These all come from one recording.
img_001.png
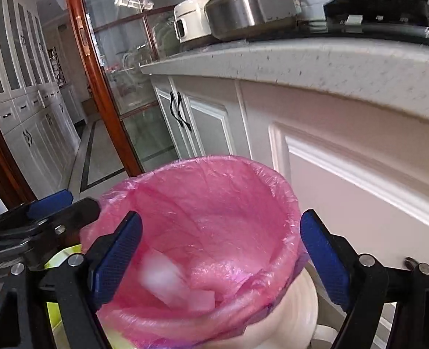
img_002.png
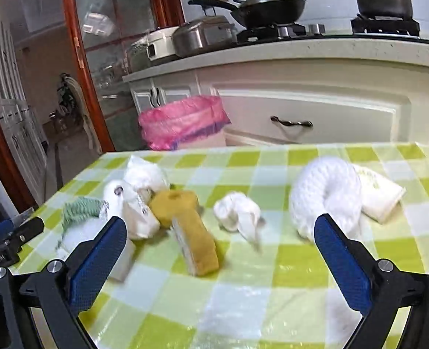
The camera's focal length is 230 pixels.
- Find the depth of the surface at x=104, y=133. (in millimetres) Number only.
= 1406
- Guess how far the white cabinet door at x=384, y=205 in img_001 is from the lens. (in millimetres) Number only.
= 184
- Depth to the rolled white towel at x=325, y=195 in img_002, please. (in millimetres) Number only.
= 204
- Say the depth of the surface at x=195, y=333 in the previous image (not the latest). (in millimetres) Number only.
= 138
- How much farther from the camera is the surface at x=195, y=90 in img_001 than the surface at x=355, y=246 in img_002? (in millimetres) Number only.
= 433
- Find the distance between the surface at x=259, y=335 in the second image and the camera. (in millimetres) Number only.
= 157
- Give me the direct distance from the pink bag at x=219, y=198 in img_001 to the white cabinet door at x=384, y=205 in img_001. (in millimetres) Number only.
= 222
